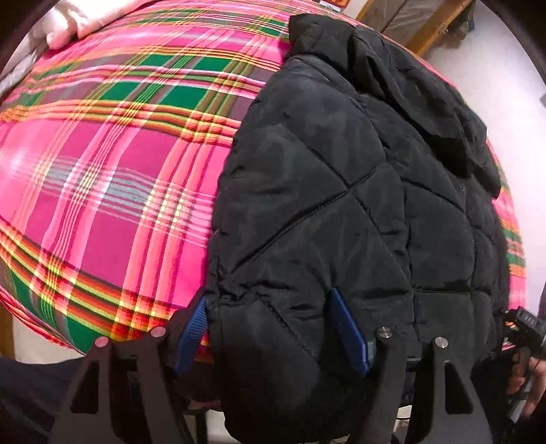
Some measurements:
**Question:** I need to know: is pixel (x=362, y=232) nearer the camera than pixel (x=228, y=135) is? (Y/N)
**Answer:** Y

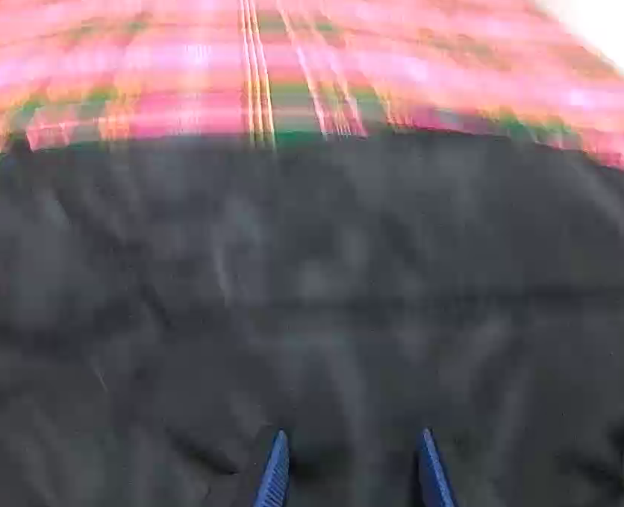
**Question:** I need to know: is pixel (x=114, y=80) nearer the camera than pixel (x=619, y=50) is? (Y/N)
**Answer:** Y

